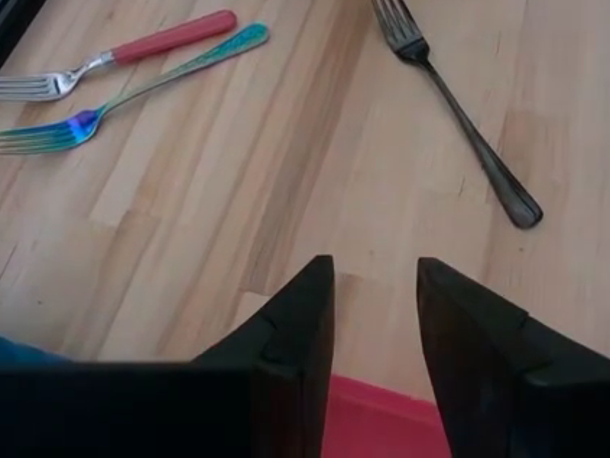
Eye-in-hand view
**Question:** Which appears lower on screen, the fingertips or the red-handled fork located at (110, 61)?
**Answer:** the fingertips

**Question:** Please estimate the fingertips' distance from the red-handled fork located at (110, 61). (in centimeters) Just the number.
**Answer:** 33.0

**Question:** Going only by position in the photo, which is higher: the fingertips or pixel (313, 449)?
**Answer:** the fingertips

